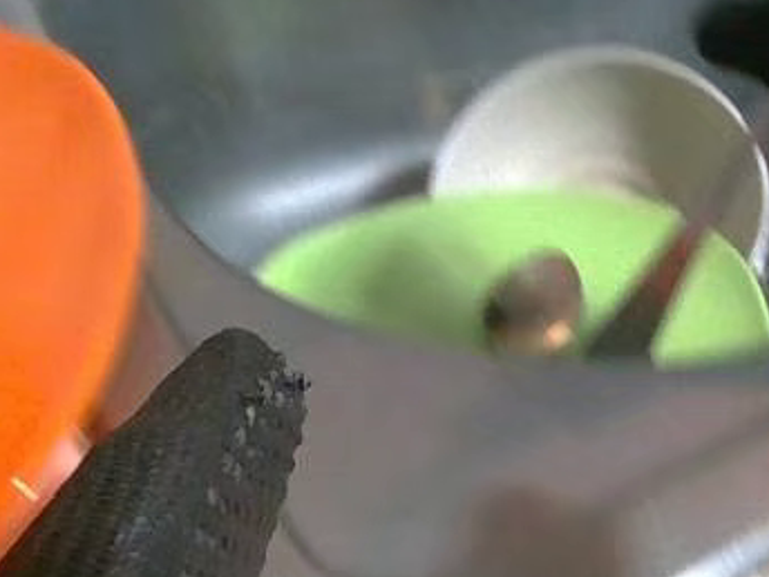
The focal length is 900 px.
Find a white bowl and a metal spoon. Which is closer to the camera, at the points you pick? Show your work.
White bowl: pixel (602, 117), depth ≈ 46.6 cm
Metal spoon: pixel (533, 307), depth ≈ 39.6 cm
Depths: 39.6 < 46.6
Closer to the camera: metal spoon
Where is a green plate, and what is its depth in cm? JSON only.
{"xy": [410, 269], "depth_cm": 42.0}
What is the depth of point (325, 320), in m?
0.19
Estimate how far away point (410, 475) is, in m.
0.15
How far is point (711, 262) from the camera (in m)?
0.41
